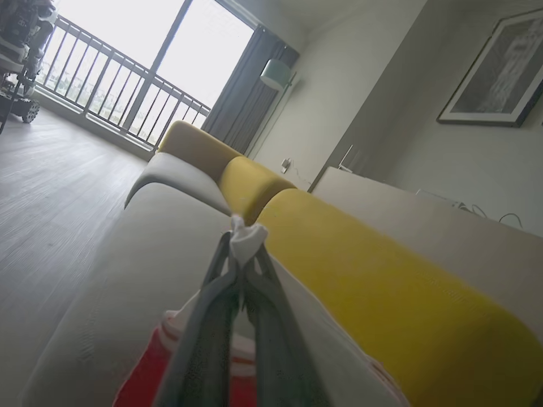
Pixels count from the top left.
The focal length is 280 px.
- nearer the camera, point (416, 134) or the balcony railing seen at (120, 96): Point (416, 134).
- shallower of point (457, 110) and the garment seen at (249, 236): The garment seen at (249, 236).
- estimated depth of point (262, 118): 3.59 meters.
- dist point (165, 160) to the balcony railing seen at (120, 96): 1.87 meters.
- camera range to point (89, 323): 0.38 meters.
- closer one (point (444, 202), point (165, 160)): Point (444, 202).
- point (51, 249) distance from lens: 0.94 meters.
